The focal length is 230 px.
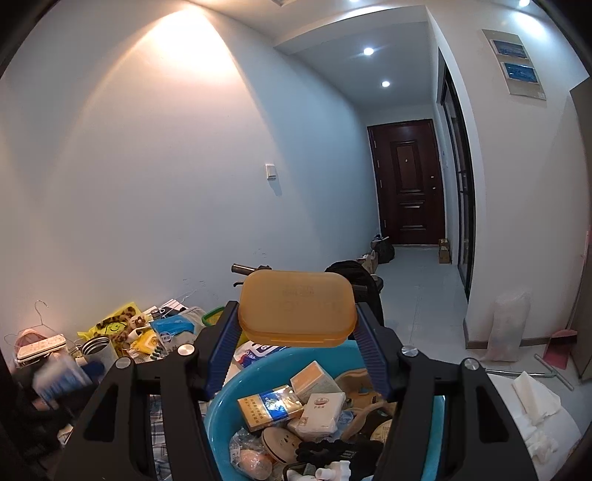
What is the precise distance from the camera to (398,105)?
302.2 centimetres

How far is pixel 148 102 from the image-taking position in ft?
2.13

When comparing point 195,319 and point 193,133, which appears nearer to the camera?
point 195,319

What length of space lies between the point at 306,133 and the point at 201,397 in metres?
1.96

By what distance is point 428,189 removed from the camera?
3.25m

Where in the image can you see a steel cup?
(94, 346)

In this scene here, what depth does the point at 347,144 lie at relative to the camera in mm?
2579

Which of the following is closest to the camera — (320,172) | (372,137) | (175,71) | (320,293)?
(320,293)

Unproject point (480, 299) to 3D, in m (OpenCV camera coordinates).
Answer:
(1.181, 0.336, 1.067)

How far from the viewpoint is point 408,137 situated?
3.17 meters

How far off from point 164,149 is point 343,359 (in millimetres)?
957

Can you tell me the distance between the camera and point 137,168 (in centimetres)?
67.3

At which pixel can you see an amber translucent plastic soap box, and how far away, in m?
(298,311), 0.114 m

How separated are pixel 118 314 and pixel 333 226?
1.89m

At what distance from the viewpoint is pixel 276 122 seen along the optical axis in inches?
54.80

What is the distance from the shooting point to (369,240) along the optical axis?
10.840 ft

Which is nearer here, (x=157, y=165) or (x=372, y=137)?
(x=157, y=165)

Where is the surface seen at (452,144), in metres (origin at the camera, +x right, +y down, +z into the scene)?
(1.965, -1.279, 2.129)

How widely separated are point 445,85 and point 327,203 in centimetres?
185.8
